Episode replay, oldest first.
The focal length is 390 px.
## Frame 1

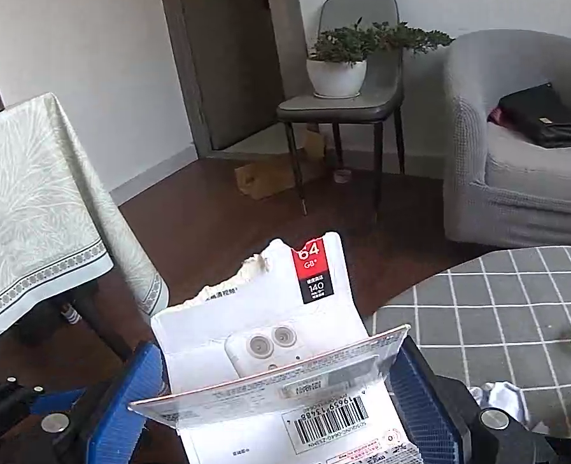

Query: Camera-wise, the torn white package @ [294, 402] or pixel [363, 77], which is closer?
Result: the torn white package @ [294, 402]
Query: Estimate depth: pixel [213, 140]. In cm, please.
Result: about 243.6 cm
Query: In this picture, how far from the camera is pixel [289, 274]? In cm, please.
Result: about 13.4 cm
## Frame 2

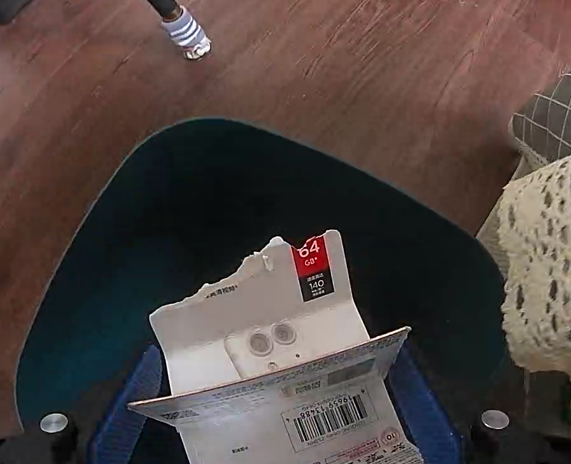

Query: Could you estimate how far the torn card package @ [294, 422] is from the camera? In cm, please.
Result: about 11.6 cm
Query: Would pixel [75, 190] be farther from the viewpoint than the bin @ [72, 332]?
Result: yes
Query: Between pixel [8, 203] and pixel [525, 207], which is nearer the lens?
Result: pixel [525, 207]
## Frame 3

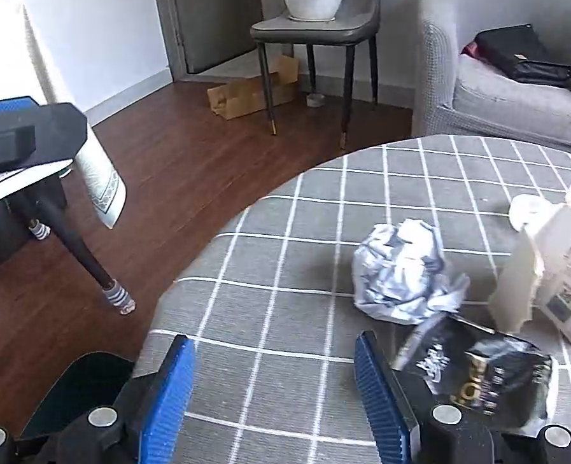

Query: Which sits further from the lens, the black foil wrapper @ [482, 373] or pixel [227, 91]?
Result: pixel [227, 91]
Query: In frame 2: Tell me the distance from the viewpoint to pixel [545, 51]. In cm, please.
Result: about 53.1 cm
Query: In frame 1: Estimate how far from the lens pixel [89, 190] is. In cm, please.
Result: about 53.6 cm
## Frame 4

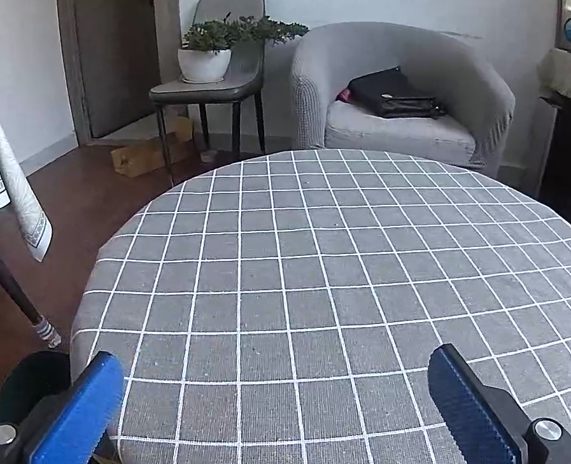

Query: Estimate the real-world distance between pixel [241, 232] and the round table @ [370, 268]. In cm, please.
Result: about 12.0 cm
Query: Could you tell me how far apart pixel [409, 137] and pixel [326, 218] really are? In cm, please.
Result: about 86.2 cm
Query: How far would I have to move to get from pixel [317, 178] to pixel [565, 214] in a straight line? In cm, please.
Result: about 150.2 cm
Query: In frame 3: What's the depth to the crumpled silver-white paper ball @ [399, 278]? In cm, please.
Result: about 16.9 cm
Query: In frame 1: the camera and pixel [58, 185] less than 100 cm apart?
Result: yes
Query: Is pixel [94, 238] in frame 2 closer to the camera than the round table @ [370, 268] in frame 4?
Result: yes
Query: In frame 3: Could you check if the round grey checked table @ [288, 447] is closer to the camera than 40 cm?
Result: yes
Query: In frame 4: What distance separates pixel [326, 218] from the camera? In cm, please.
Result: about 37.0 cm
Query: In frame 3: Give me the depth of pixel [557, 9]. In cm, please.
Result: about 92.9 cm
